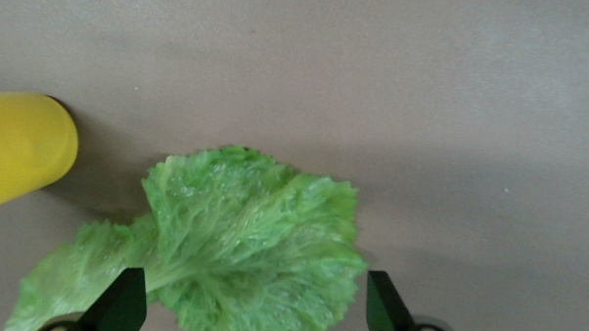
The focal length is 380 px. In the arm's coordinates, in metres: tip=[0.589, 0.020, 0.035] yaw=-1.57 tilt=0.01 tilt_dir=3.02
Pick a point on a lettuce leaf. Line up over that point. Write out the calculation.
Lettuce leaf: at (232, 247)
Where the gripper would land: (261, 260)
Gap right in the image ≈ -0.013 m
Gap up in the image ≈ 0.008 m
Image right, in the arm's axes = (cos(yaw), sin(yaw)) = (cos(-1.57), sin(-1.57)) = (0.001, -1.000)
Image up, in the arm's axes = (-sin(yaw), cos(yaw)) = (1.000, 0.001)
Move = gap right × image right + gap up × image up = -0.013 × (0.001, -1.000) + 0.008 × (1.000, 0.001) = (0.008, 0.013) m
New position = tip + move = (0.589, 0.020) + (0.008, 0.013) = (0.597, 0.033) m
Distance to move = √(0.008² + 0.013²) = 0.015 m
Lined up before moving (within 0.02 m)? 0.015 < 0.02, so yes
